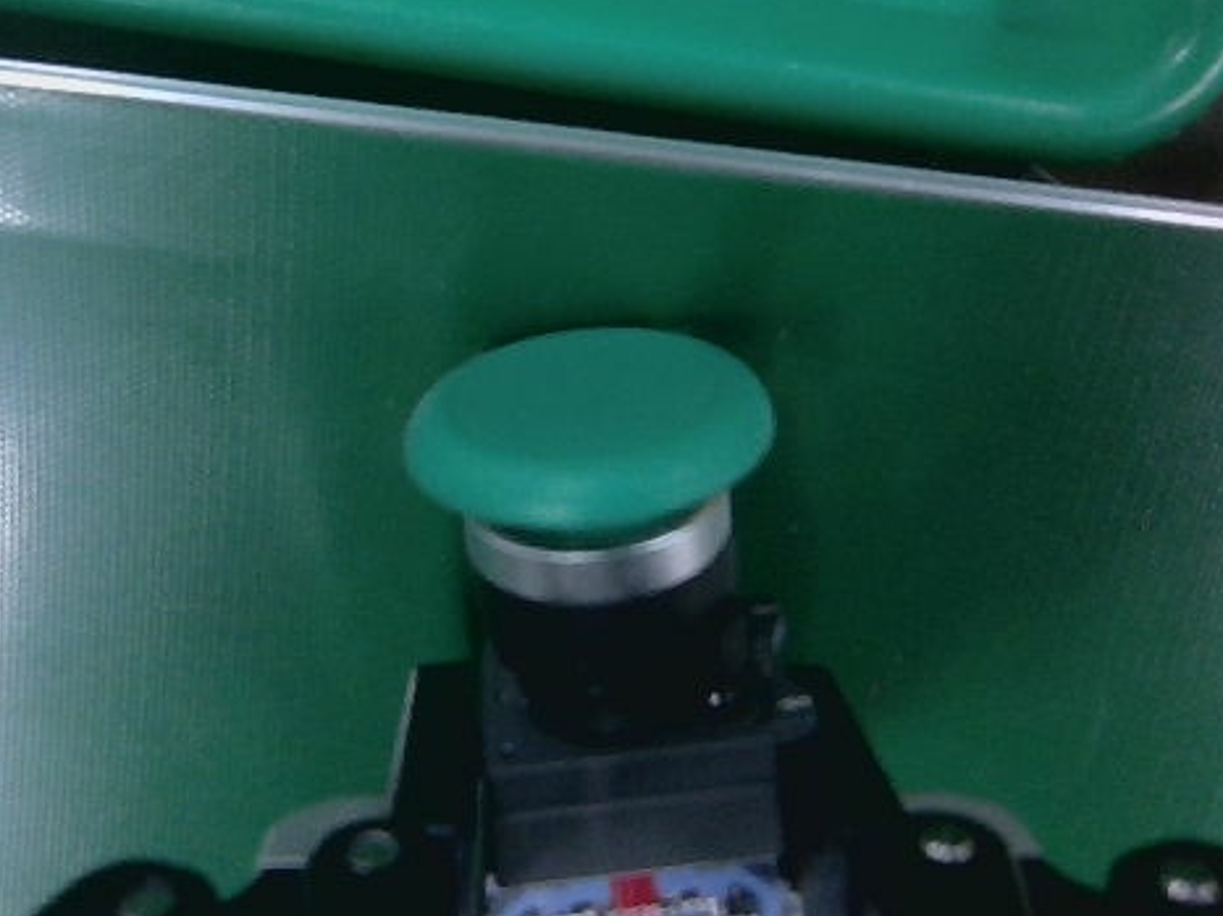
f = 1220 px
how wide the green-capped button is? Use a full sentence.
The real-world width of the green-capped button is close to 3.9 cm.
